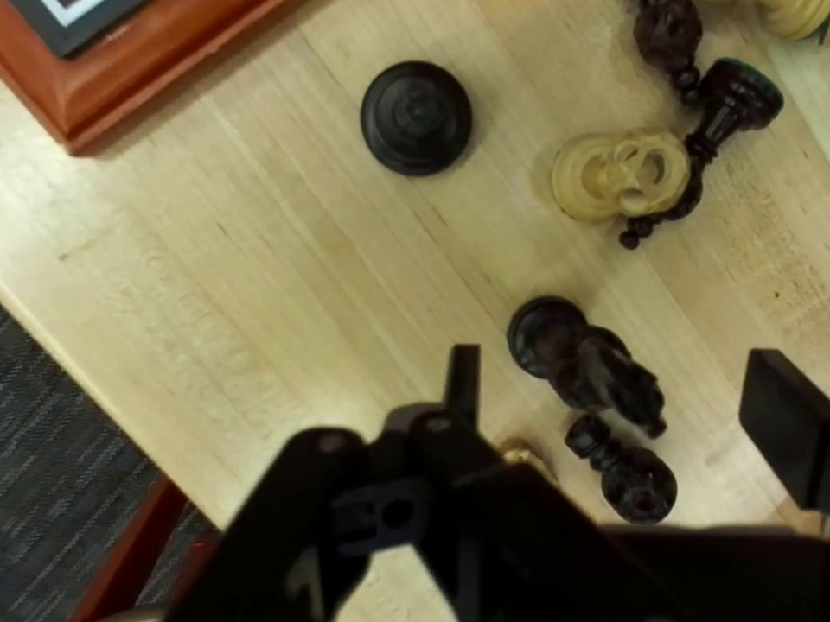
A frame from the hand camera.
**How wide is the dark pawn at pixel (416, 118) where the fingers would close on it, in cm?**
3.6cm.

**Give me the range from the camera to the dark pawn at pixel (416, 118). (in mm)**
201mm.

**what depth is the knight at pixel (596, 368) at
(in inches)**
6.1in.

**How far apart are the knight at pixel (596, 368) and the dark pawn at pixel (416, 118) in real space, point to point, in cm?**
10.2cm.

